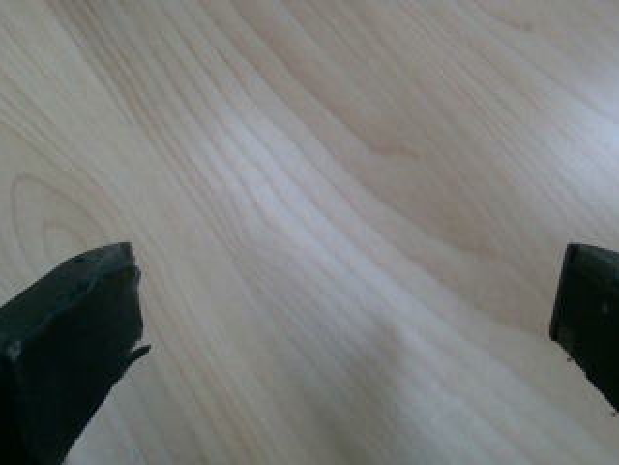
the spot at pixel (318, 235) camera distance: 6.3 inches
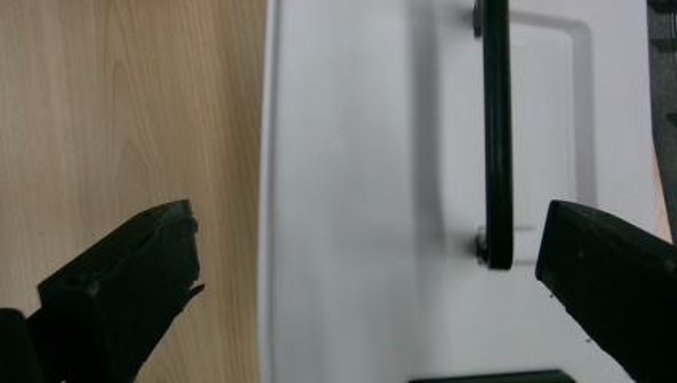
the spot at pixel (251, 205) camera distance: 10.5 inches
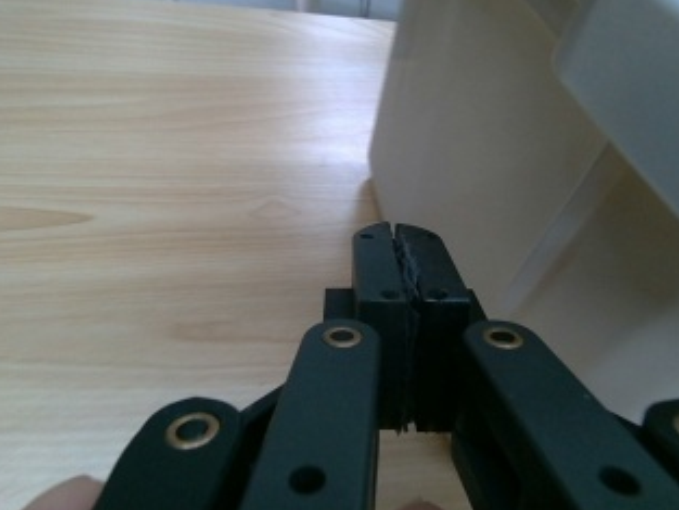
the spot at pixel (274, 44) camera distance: 11.7 inches
